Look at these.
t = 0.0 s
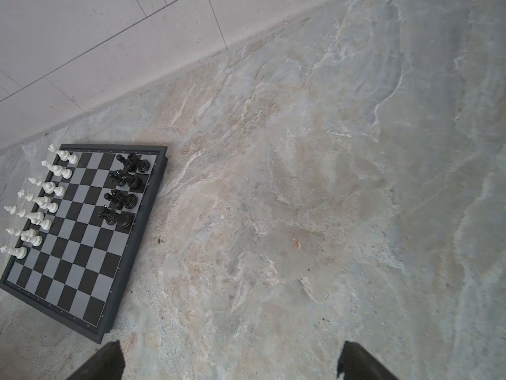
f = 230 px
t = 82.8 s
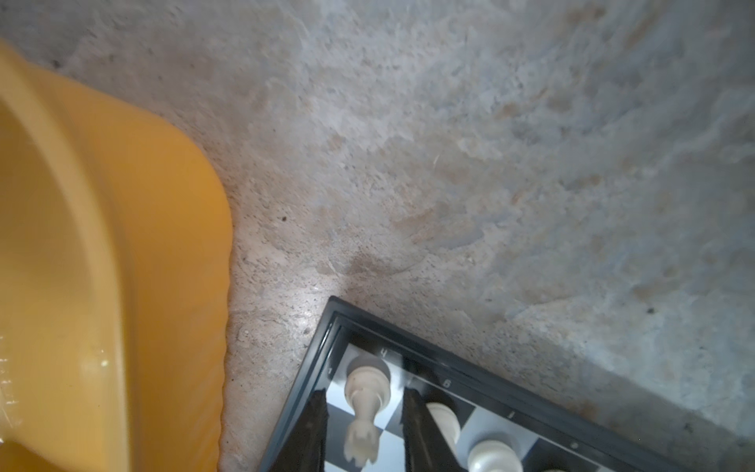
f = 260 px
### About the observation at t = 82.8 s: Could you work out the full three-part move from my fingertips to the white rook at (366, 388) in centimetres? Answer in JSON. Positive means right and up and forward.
{"right_cm": 0.2, "up_cm": 0.3, "forward_cm": 0.5}

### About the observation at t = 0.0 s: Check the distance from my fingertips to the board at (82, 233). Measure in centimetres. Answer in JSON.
{"result_cm": 33.9}

